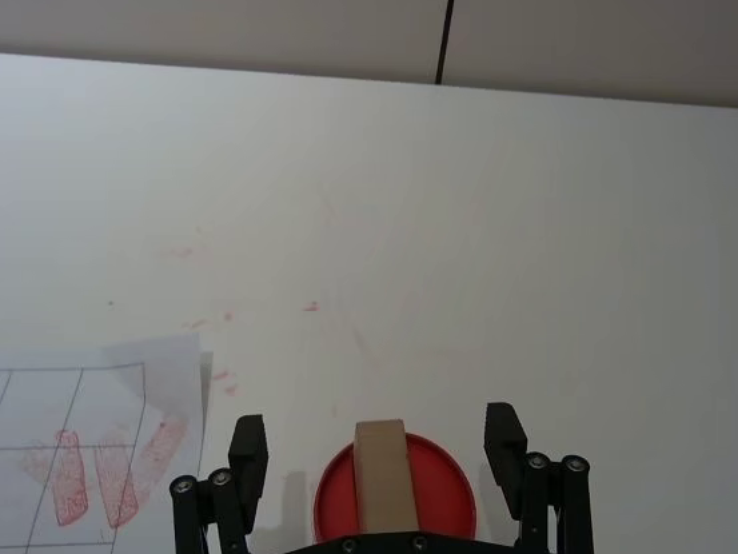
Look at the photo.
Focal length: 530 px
d(the point at [635, 506], the point at [373, 211]) (m) ... 0.202
point-to-point distance the point at [60, 287]–the point at [427, 236] (m) ... 0.203
camera distance the point at [86, 44] minus the point at [427, 236] (m) ... 0.076
